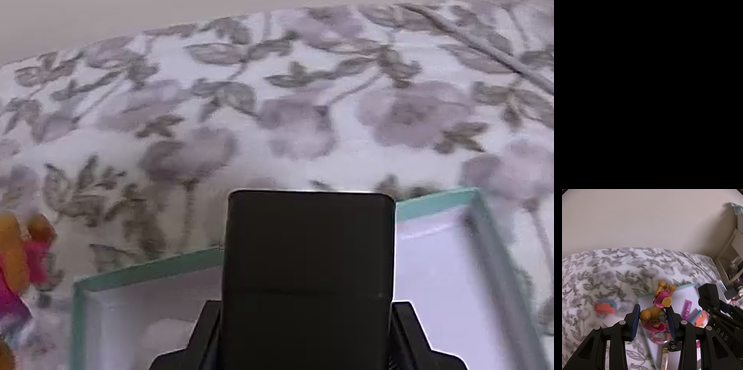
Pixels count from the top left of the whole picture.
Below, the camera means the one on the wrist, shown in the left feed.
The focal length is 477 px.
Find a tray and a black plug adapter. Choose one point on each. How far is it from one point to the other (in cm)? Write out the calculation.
Tray: pixel (513, 317), depth: about 21.7 cm
Black plug adapter: pixel (305, 298), depth: about 10.4 cm
Difference across the image: about 11.3 cm
Depth difference = 21.7 - 10.4 = 11.3 cm
Distance = sqrt(difference across the image^2 + depth difference^2) = sqrt(11.3^2 + 11.3^2) = 16.0 cm
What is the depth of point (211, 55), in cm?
37.9
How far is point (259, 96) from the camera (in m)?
0.343
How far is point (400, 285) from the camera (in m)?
0.245
